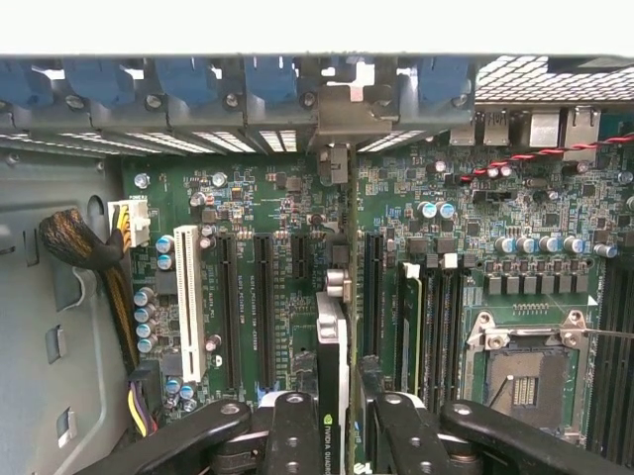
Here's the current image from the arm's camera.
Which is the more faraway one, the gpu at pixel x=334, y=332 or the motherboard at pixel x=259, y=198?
The motherboard
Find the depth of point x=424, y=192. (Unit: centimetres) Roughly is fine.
Around 22cm
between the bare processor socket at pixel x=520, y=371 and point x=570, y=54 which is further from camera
The bare processor socket at pixel x=520, y=371
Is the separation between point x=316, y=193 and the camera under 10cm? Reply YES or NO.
NO
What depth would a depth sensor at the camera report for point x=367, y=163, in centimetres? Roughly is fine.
Around 21cm
